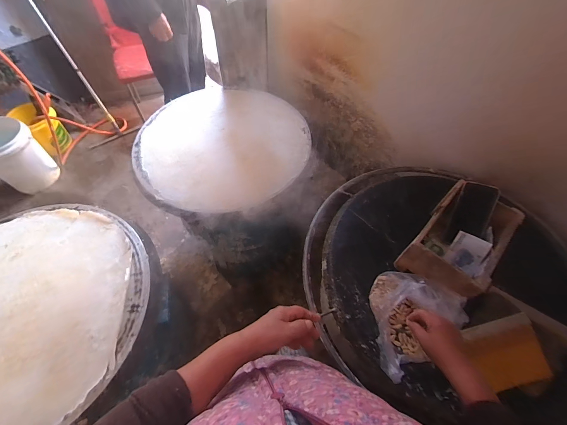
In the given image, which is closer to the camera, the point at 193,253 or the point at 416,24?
the point at 416,24

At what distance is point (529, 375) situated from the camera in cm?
57.2

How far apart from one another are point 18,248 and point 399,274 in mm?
1029

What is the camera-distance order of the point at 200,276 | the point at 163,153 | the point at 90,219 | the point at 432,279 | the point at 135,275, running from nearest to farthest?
the point at 432,279 < the point at 135,275 < the point at 90,219 < the point at 163,153 < the point at 200,276

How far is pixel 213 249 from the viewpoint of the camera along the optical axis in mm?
1211

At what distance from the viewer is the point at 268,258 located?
59.04 inches

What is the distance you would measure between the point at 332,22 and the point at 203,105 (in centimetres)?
61.5

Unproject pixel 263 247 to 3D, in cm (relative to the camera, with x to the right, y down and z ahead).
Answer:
(-10.7, 19.2, 150.6)

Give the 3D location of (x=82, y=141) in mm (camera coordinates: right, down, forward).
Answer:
(-1502, -534, 2052)

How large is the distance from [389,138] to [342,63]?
1.185 feet

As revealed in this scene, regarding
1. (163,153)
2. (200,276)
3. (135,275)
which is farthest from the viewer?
(200,276)

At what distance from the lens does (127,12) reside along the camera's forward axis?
132.9 centimetres

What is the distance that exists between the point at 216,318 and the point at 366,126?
3.809ft

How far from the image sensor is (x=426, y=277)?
64.9cm

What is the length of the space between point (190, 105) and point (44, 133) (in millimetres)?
1418

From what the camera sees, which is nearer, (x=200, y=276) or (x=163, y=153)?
(x=163, y=153)

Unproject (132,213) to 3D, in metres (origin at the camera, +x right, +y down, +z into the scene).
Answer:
(-0.896, 0.008, 1.627)

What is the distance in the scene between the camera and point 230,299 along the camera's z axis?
142.4cm

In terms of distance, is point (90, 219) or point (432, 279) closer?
point (432, 279)

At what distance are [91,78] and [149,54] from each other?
0.982m

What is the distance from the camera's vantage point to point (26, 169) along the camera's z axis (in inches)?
66.83

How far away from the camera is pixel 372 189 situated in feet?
2.766

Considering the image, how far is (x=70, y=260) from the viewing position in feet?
2.463
